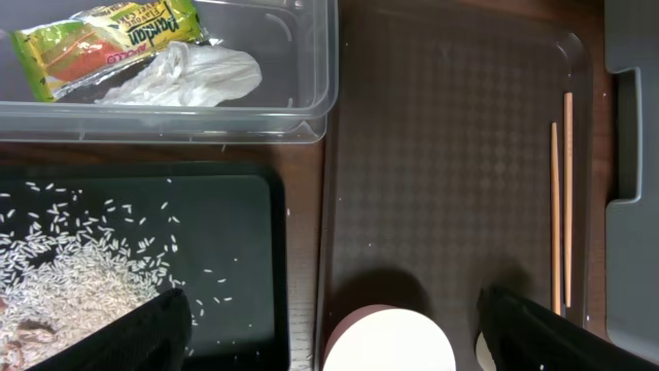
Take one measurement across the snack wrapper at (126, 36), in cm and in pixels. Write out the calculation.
Actual span ≈ 13.3 cm
Endpoints: (24, 69), (197, 15)
Span in pixels = √((197 - 24)² + (69 - 15)²) = 181 px
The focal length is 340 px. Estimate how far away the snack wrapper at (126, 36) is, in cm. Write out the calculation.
Distance from the camera = focal length · actual span / span in pixels = 340 · 13.3 / 181 = 25.0 cm
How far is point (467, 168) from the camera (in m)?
0.35
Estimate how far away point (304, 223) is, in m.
0.31
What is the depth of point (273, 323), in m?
0.30
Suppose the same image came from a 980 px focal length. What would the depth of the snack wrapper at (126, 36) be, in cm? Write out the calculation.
Distance from the camera = focal length · actual span / span in pixels = 980 · 13.3 / 181 = 72.0 cm
